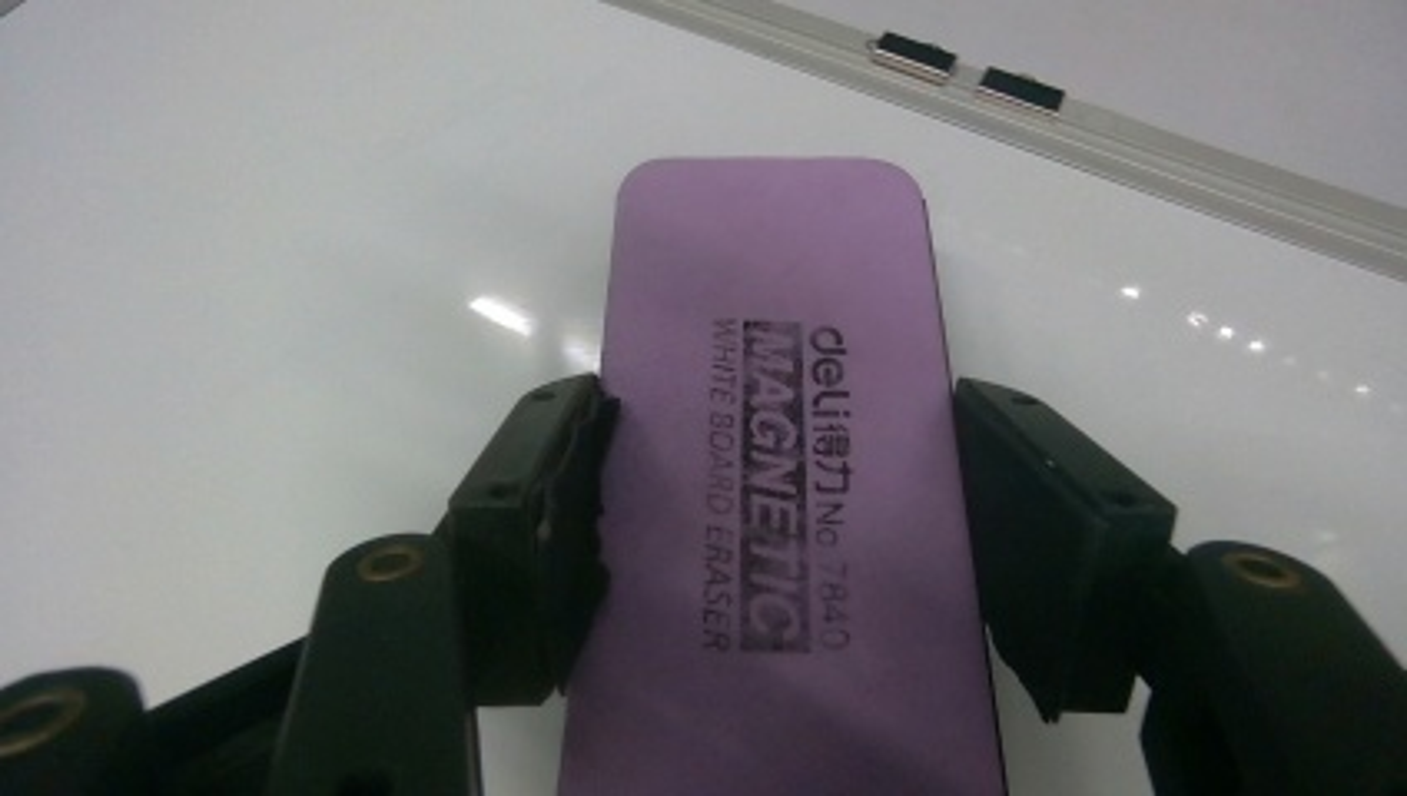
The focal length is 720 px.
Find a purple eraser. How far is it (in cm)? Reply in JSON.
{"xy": [778, 678], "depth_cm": 7.6}
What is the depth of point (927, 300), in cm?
9.5
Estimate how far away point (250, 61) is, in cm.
17.4
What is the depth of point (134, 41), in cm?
17.8
